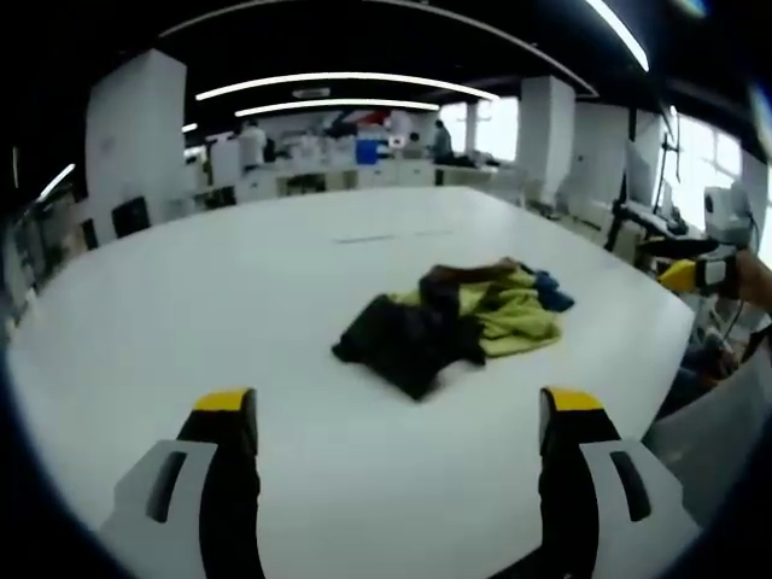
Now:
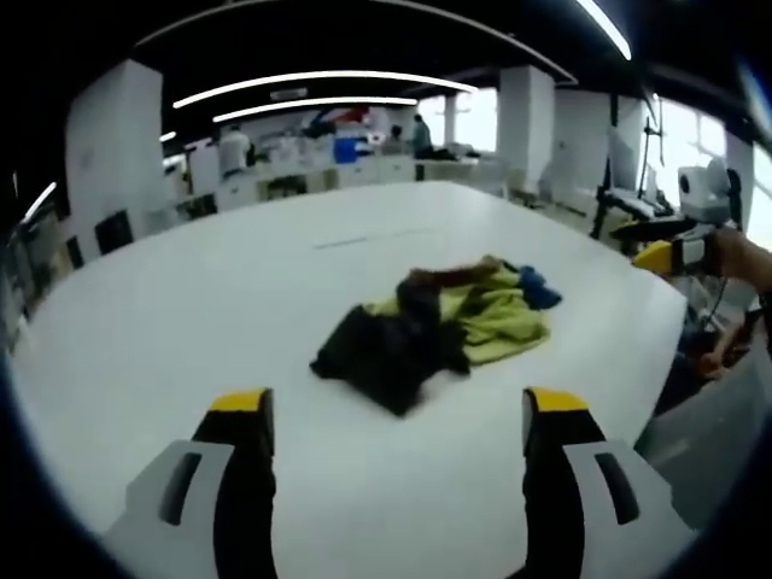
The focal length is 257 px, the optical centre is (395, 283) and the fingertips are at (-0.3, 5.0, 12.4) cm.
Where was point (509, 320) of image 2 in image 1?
[524, 318]
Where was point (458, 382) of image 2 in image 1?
[474, 372]
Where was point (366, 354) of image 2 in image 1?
[387, 340]
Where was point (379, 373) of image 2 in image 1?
[399, 358]
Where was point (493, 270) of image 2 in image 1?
[511, 271]
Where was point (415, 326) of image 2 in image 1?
[436, 317]
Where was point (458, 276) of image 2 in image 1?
[478, 274]
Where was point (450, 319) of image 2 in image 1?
[468, 313]
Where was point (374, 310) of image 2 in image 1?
[397, 300]
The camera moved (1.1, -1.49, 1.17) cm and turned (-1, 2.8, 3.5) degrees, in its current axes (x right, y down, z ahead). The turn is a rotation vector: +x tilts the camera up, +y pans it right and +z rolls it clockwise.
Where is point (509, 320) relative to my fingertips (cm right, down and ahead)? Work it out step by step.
Match in image 1: (524, 318)
Lens distortion: small
With the camera's turn undone = (524, 318) rotated by (1, -2.8, -3.5) degrees = (510, 305)
Shift in y = 305 − 320 = -15 px
Pixels from centre = 305 − 283 = 22 px
Depth = (focal length × move down − pixels from centre × move ahead) ÷ shift = (257 × (-1.49) − 22 × 1.17) ÷ (-15) = (-382.93 − 25.74) ÷ (-15) = -408.67 ÷ (-15) = 27.2 cm
Right of the camera ≈ 13.1 cm
Down from the camera ≈ 4.2 cm
From the fingertips = (right, down, depth) − fingertips = (13.1, 4.2, 27.2) − (-0.3, 5.0, 12.4) = (13.4, -0.8, 14.8) cm
Between the fingers? no
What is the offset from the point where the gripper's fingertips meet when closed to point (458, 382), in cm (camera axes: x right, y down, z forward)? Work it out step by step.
Match in image 1: (474, 372)
Lens distortion: small
With the camera's turn undone = (474, 372) rotated by (1, -2.8, -3.5) degrees = (465, 361)
Shift in y = 361 − 382 = -21 px
Pixels from centre = 361 − 283 = 78 px
Depth = (focal length × move down − pixels from centre × move ahead) ÷ shift = (257 × (-1.49) − 78 × 1.17) ÷ (-21) = (-382.93 − 91.26) ÷ (-21) = -474.19 ÷ (-21) = 22.6 cm
Right of the camera ≈ 6.0 cm
Down from the camera ≈ 9.5 cm
From the fingertips = (right, down, depth) − fingertips = (6.0, 9.5, 22.6) − (-0.3, 5.0, 12.4) = (6.3, 4.5, 10.2) cm
Between the fingers? no
